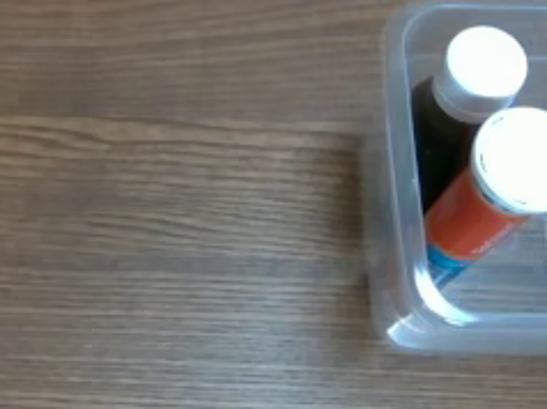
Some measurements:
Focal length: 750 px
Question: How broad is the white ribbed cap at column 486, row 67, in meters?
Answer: 0.026 m

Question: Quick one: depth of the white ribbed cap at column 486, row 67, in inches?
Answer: 10.3 in

